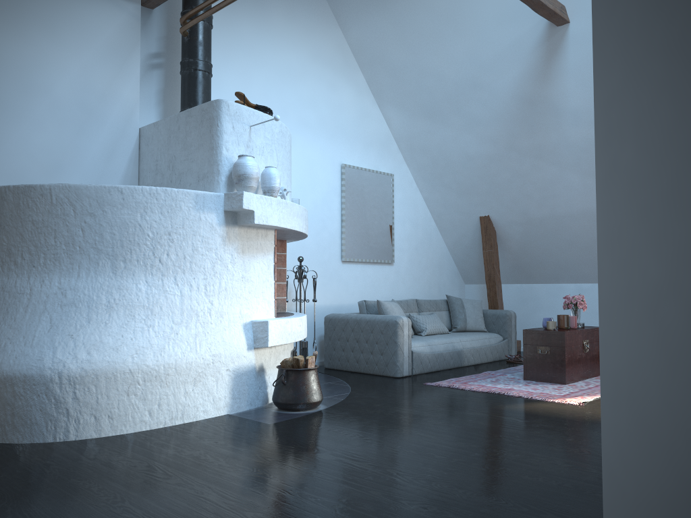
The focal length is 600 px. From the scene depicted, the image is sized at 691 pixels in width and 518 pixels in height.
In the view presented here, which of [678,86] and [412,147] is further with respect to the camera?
[412,147]

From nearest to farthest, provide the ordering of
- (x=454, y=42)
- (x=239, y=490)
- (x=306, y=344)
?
1. (x=239, y=490)
2. (x=306, y=344)
3. (x=454, y=42)

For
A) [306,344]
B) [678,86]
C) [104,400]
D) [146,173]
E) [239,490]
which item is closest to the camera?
[678,86]

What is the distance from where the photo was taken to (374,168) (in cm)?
775

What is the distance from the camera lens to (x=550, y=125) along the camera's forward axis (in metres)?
6.68

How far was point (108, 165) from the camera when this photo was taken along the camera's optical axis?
5031mm

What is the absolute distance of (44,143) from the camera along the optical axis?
467 cm

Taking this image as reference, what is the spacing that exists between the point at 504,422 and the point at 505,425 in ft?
0.33

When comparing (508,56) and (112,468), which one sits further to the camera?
(508,56)

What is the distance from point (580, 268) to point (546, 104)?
2.33 metres

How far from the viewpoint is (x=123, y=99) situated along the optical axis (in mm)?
5153

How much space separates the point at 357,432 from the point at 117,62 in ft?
12.2

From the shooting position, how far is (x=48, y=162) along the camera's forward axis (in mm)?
4694

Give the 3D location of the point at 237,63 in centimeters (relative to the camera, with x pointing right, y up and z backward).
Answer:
(-113, 204, -625)

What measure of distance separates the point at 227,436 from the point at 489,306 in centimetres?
532

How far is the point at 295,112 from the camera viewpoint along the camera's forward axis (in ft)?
22.3

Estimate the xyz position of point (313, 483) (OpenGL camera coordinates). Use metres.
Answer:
(-0.15, -1.03, -2.74)

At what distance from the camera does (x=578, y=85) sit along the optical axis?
622cm

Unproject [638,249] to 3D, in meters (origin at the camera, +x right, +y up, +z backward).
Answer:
(0.39, 0.01, -0.79)

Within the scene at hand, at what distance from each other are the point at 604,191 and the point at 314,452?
2.70 meters

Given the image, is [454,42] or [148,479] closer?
[148,479]

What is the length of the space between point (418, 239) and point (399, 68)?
7.70 feet

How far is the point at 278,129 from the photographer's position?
16.4 feet
